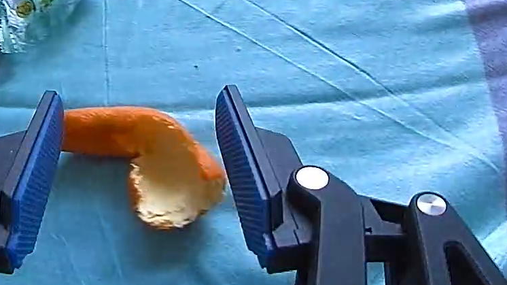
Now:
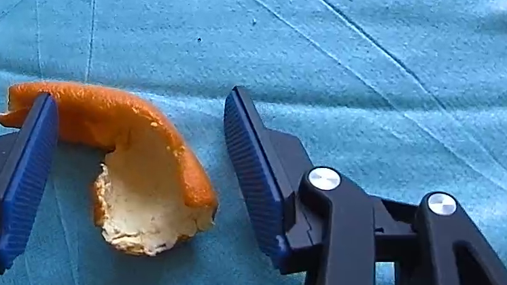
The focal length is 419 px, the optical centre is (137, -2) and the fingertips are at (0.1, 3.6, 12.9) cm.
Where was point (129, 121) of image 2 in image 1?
[151, 129]
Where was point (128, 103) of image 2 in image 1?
[149, 114]
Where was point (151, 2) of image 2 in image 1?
[154, 42]
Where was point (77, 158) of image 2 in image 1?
[109, 167]
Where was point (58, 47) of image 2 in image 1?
[80, 85]
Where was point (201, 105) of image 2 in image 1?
[204, 115]
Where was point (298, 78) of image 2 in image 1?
[277, 86]
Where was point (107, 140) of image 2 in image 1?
[133, 148]
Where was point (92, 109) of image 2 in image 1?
[119, 123]
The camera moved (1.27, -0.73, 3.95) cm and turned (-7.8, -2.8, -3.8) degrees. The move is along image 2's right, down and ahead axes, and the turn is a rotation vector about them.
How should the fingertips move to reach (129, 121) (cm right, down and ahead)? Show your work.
In image 1: (151, 129)
Lens distortion: small
Without the rotation = (151, 129) rotated by (7.8, 2.8, 3.8) degrees = (164, 70)
Parallax in y = 70 − 121 = -51 px
Pixels from centre = 70 − (-2) = 72 px
Depth = (focal length × move down − pixels from centre × move ahead) ÷ parallax = (419 × (-0.73) − 72 × 3.95) ÷ (-51) = (-305.87 − 284.4) ÷ (-51) = -590.27 ÷ (-51) = 11.6 cm
Right of the camera = (x − centre x) × depth ÷ focal length = (129 − 137) × 11.6 ÷ 419 = -0.2 cm
Down from the camera = (y − centre y) × depth ÷ focal length = (121 − (-2)) × 11.6 ÷ 419 = 3.4 cm
Offset = (right, down, depth) − fingertips = (-0.2, 3.4, 11.6) − (0.1, 3.6, 12.9) = (-0.3, -0.2, -1.3) cm
Is that point where the fingertips would close? yes
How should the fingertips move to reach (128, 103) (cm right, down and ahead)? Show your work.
In image 1: (149, 114)
Lens distortion: small
Without the rotation = (149, 114) rotated by (7.8, 2.8, 3.8) degrees = (163, 56)
Parallax in y = 56 − 103 = -47 px
Pixels from centre = 56 − (-2) = 58 px
Depth = (focal length × move down − pixels from centre × move ahead) ÷ parallax = (419 × (-0.73) − 58 × 3.95) ÷ (-47) = (-305.87 − 229.1) ÷ (-47) = -534.97 ÷ (-47) = 11.4 cm
Right of the camera = (x − centre x) × depth ÷ focal length = (128 − 137) × 11.4 ÷ 419 = -0.2 cm
Down from the camera = (y − centre y) × depth ÷ focal length = (103 − (-2)) × 11.4 ÷ 419 = 2.9 cm
Offset = (right, down, depth) − fingertips = (-0.2, 2.9, 11.4) − (0.1, 3.6, 12.9) = (-0.3, -0.7, -1.5) cm
Is that point where the fingertips would close? maybe
